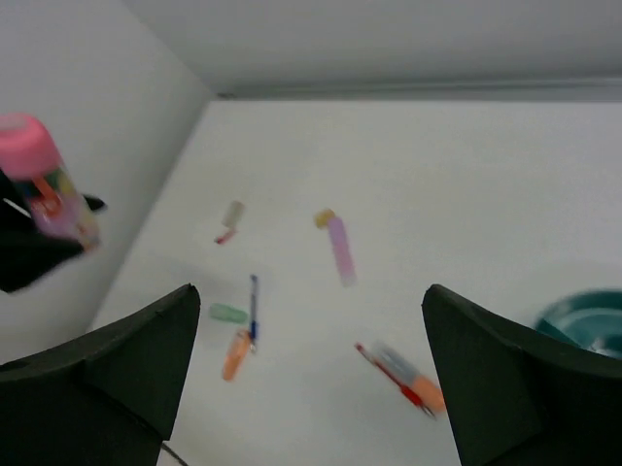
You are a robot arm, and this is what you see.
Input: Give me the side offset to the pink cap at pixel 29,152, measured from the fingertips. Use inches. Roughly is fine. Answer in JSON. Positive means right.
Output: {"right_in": -9}
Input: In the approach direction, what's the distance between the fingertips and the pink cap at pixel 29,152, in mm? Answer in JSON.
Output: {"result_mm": 164}
